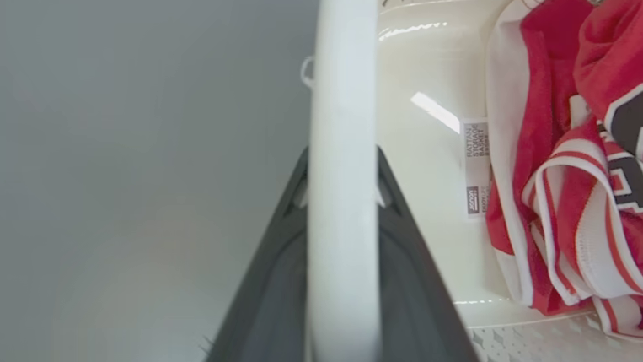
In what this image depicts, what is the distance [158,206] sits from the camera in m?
0.237

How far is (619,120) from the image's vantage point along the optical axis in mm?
156

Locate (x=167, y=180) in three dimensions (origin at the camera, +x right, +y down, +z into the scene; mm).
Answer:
(-87, -1, 235)

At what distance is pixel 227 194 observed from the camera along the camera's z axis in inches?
9.43

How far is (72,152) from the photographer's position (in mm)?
229

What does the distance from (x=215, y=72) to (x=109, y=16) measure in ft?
0.216

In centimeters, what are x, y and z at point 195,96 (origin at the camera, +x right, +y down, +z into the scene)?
(-7.2, -4.8, 23.2)

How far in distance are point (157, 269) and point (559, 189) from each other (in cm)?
21.4

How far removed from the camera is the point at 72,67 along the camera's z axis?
22.4 centimetres

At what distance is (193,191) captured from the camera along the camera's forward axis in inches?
9.35

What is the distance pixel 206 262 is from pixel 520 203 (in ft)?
0.568

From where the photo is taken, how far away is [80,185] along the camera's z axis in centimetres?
23.2

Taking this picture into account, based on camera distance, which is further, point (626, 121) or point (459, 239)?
point (459, 239)

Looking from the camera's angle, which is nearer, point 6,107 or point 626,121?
point 626,121

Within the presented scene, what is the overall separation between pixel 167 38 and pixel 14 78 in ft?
0.283

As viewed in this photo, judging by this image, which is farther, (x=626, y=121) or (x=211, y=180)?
(x=211, y=180)

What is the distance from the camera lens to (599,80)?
0.517 feet
